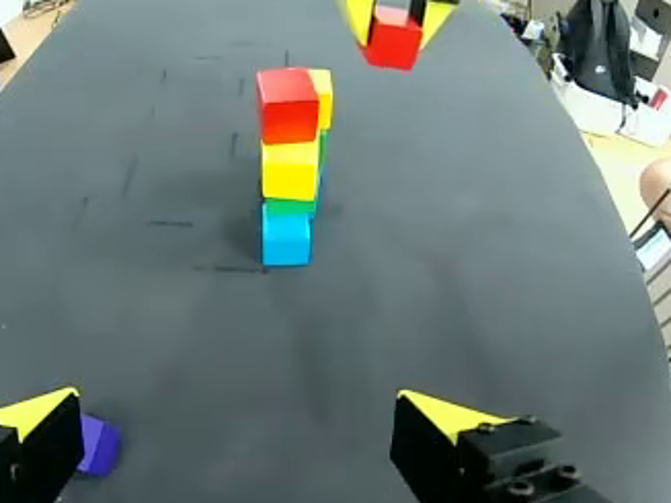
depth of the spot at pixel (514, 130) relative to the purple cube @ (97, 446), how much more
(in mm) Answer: The distance from the camera to the spot at pixel (514, 130) exceeds that to the purple cube @ (97, 446) by 233 mm.
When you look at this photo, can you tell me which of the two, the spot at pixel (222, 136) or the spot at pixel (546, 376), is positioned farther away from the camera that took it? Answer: Of the spot at pixel (222, 136) and the spot at pixel (546, 376), the more distant from the viewpoint is the spot at pixel (222, 136).
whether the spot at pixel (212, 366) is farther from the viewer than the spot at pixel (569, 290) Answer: no
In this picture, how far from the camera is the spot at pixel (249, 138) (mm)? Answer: The image puts the spot at pixel (249, 138) at a depth of 359 mm.
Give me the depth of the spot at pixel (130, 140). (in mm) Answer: The distance from the camera to the spot at pixel (130, 140) is 344 mm.
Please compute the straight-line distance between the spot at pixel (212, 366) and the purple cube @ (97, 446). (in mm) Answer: A string stretched from the spot at pixel (212, 366) to the purple cube @ (97, 446) would measure 85 mm.
